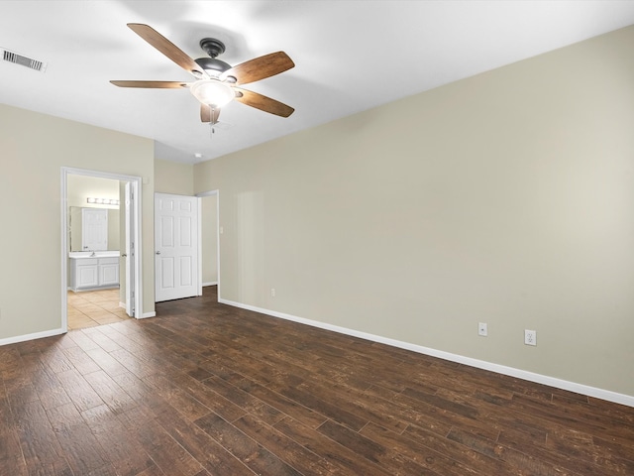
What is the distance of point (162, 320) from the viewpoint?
14.5 feet

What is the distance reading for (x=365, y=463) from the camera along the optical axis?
1.66m

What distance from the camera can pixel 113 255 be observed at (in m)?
7.43

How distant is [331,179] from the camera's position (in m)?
4.00

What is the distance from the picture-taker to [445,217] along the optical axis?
10.0 ft

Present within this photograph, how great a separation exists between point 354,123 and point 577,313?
2955 mm

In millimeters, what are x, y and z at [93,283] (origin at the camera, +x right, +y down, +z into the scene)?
(-5337, 1077, 7148)

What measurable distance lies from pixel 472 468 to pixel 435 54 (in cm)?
294

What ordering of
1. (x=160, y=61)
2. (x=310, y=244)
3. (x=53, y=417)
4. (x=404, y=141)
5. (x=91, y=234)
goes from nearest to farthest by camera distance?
(x=53, y=417) → (x=160, y=61) → (x=404, y=141) → (x=310, y=244) → (x=91, y=234)

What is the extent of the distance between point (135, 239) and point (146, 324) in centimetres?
130

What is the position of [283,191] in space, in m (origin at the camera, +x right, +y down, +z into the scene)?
(-0.51, -0.70, 4.58)

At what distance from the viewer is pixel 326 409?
2.19m

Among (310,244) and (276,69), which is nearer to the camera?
(276,69)

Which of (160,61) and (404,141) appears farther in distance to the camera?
(404,141)

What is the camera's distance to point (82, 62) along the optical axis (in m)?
2.59

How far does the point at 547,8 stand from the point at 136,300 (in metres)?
5.58

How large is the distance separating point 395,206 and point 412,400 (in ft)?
6.40

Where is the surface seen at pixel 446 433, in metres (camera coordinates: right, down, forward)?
(0.83, 1.25, 1.91)

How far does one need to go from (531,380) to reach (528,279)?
34.3 inches

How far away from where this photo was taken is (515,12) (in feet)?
6.74

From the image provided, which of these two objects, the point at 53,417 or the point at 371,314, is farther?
the point at 371,314

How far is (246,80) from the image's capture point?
2266 millimetres

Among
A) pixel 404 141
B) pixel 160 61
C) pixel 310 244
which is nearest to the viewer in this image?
pixel 160 61
